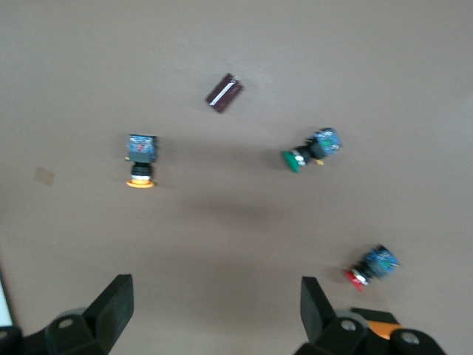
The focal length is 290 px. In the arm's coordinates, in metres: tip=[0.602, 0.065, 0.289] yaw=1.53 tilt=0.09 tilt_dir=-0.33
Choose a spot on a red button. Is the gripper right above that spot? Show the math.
Red button: pixel (372, 266)
Where the gripper would land: (234, 179)
Gap right in the picture ≈ 0.220 m
Gap up in the picture ≈ -0.139 m
Picture right, in the arm's axes = (cos(yaw), sin(yaw)) = (cos(1.53), sin(1.53)) = (0.041, 0.999)
Picture up, in the arm's axes = (-sin(yaw), cos(yaw)) = (-0.999, 0.041)
Move = gap right · picture right + gap up · picture up = 0.220 · (0.041, 0.999) + (-0.139) · (-0.999, 0.041) = (0.148, 0.214) m
New position = tip + move = (0.602, 0.065) + (0.148, 0.214) = (0.750, 0.279) m
Distance to move = √(0.148² + 0.214²) = 0.260 m
Lined up (within 0.02 m)? 0.260 ≥ 0.02, so no
